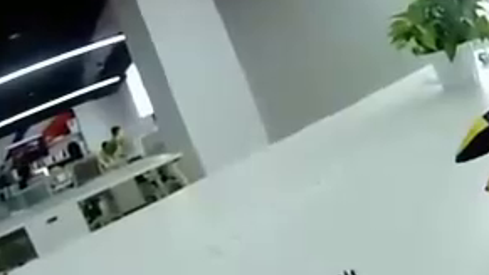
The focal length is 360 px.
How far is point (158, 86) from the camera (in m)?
3.183
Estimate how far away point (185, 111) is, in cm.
303.8
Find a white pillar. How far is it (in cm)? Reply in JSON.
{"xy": [182, 51], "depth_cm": 308.3}
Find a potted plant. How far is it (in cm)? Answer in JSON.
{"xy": [442, 17], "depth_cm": 83.0}
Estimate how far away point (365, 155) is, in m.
0.687
